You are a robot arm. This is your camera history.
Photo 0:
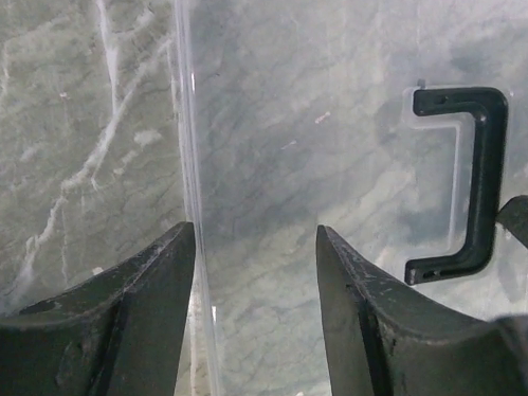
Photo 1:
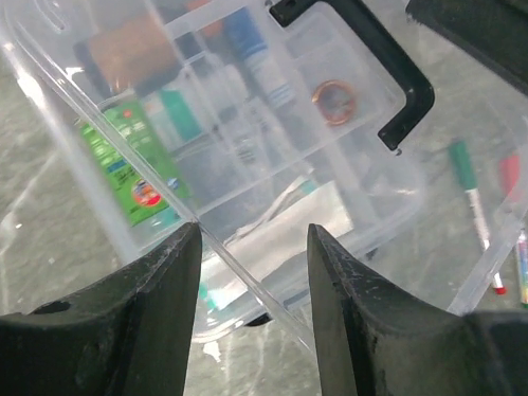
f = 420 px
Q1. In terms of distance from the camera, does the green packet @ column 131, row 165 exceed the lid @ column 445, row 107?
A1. No.

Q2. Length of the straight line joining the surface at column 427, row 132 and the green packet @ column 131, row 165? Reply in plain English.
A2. Measured in 3D, the distance from the surface at column 427, row 132 to the green packet @ column 131, row 165 is 0.26 meters.

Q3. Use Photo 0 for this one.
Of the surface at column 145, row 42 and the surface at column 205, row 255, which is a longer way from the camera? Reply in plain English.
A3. Between the surface at column 145, row 42 and the surface at column 205, row 255, the more distant from the lens is the surface at column 205, row 255.

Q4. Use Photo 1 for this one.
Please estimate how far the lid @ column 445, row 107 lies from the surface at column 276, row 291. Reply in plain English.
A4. The distance of the lid @ column 445, row 107 from the surface at column 276, row 291 is about 0.24 meters.

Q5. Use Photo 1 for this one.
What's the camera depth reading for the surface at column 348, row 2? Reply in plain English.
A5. The distance between the lens and the surface at column 348, row 2 is 0.19 meters.

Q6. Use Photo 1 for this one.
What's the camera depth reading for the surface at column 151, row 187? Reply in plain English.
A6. The surface at column 151, row 187 has a depth from the camera of 0.21 meters.

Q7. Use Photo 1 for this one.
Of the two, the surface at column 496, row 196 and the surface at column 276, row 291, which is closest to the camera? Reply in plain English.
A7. Between the surface at column 496, row 196 and the surface at column 276, row 291, the one that comes first in depth is the surface at column 276, row 291.

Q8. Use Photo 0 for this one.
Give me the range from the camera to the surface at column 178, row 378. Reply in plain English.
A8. The range from the camera to the surface at column 178, row 378 is 0.18 meters.

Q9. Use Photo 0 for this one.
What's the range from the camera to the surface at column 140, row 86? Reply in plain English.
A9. The camera depth at the surface at column 140, row 86 is 0.14 meters.

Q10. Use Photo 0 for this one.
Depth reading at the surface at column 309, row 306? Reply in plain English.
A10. The depth of the surface at column 309, row 306 is 0.18 meters.

